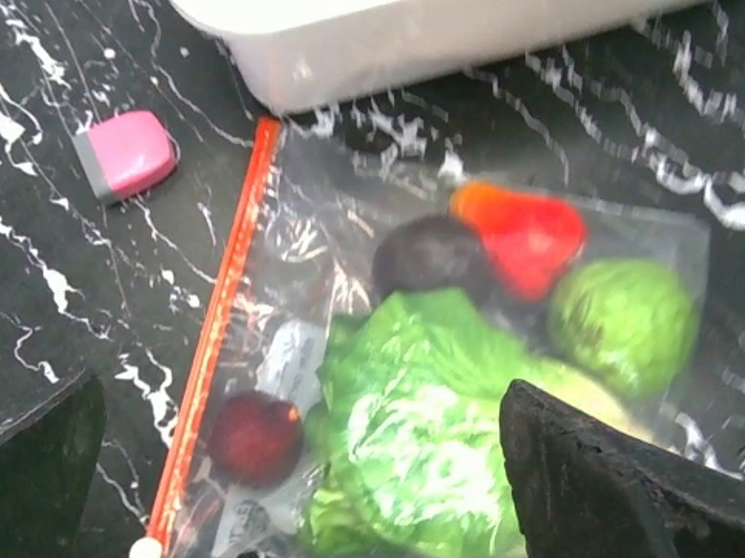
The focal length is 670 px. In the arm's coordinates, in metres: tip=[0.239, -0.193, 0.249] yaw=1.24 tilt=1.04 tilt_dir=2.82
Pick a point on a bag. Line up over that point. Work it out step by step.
Bag: at (360, 438)
Going straight down, the gripper lands at: (313, 408)
Error right in the picture ≈ 0.023 m
Error up in the picture ≈ -0.014 m
Picture right, in the arm's axes = (cos(yaw), sin(yaw)) = (cos(1.24), sin(1.24)) = (0.325, 0.946)
Picture up, in the arm's axes = (-sin(yaw), cos(yaw)) = (-0.946, 0.325)
Move = error right * picture right + error up * picture up = 0.023 * (0.325, 0.946) + (-0.014) * (-0.946, 0.325) = (0.021, 0.017) m
New position = tip + move = (0.239, -0.193) + (0.021, 0.017) = (0.260, -0.176) m
Distance to move = sqrt(0.021^2 + 0.017^2) = 0.027 m
Lined up to begin with (within 0.02 m)? 0.027 >= 0.02, so no
